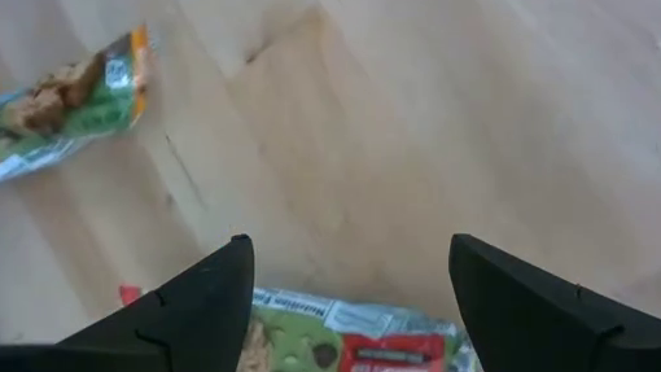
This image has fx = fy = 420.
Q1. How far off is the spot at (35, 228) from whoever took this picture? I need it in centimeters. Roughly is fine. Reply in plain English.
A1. In this image, the depth of the spot at (35, 228) is roughly 19 cm.

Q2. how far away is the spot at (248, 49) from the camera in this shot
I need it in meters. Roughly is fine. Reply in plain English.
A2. The camera sees the spot at (248, 49) at a depth of 0.15 m.

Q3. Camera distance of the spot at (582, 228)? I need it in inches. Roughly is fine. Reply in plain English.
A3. Seen from the camera, the spot at (582, 228) lies at a depth of 5 in.

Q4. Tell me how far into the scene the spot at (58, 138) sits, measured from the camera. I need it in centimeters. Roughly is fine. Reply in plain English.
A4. The z-distance from the camera to the spot at (58, 138) is 15 cm.

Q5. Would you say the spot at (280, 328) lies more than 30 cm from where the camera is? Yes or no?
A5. No.

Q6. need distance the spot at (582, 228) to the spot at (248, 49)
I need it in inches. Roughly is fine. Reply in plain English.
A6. The distance from the spot at (582, 228) to the spot at (248, 49) is 5 in.

